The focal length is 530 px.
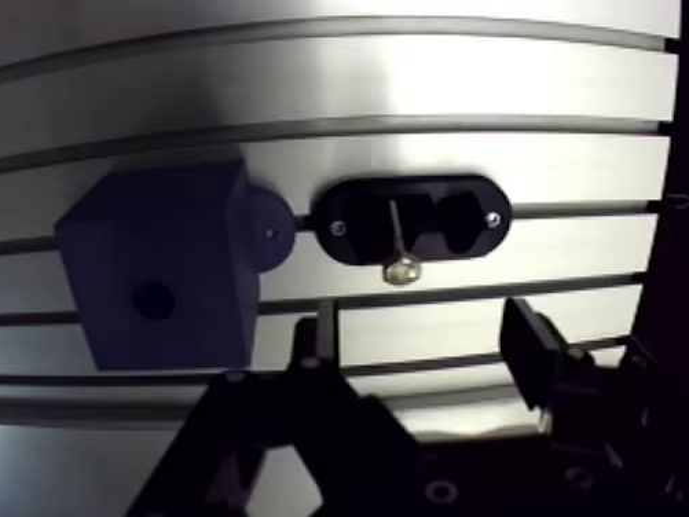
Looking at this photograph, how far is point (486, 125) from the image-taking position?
26.7 cm

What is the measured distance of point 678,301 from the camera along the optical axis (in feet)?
5.064

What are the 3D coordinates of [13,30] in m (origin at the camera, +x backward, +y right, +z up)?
(-0.213, -0.169, 0.118)

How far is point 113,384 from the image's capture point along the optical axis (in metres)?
0.317

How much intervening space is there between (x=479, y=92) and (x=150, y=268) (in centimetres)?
17.7

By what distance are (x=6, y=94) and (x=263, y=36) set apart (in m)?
0.141

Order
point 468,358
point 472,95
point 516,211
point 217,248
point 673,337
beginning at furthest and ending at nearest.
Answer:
point 673,337 → point 468,358 → point 516,211 → point 472,95 → point 217,248

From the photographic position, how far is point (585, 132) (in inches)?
10.44

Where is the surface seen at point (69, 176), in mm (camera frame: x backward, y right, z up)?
(-253, -147, 44)

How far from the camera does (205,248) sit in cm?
20.1

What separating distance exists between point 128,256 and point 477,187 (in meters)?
0.171

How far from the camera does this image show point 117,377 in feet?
1.047

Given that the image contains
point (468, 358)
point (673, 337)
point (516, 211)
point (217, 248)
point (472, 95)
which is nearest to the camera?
point (217, 248)

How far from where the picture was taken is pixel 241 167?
0.806 feet

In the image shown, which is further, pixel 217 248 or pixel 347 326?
pixel 347 326

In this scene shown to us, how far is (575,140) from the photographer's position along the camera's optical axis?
26.6cm

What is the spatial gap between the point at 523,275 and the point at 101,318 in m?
0.230

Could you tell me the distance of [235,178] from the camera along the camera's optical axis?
22.8cm

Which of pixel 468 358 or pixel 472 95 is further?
pixel 468 358

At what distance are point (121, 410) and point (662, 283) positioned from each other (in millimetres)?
1677

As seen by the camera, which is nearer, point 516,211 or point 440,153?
point 440,153

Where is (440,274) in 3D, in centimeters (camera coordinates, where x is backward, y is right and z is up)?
(-29.6, 5.4, -0.9)

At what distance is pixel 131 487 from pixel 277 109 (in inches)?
11.39
